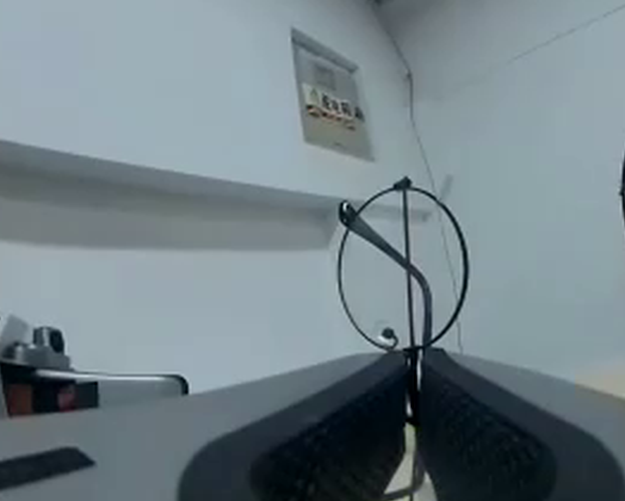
Q1. Let me know the depth of the spot at x=483, y=263. In m, please.
A1. 1.79

Q2. Let me know the depth of the spot at x=490, y=182. In m, please.
A2. 1.73

Q3. Let me know the depth of the spot at x=249, y=320. In m, please.
A3. 1.16

Q4. Let me know the depth of the spot at x=514, y=5. In m, please.
A4. 1.54

Q5. Let me know the depth of the spot at x=435, y=172. In m, please.
A5. 1.97

Q6. Let me know the depth of the spot at x=149, y=239. In m, please.
A6. 1.00

Q7. Where along the depth axis is the spot at x=559, y=199, counting from the camera (m)?
A7. 1.48

Q8. Tell me the distance between the spot at x=483, y=263 and the spot at x=435, y=172. In m, please.
A8. 0.60

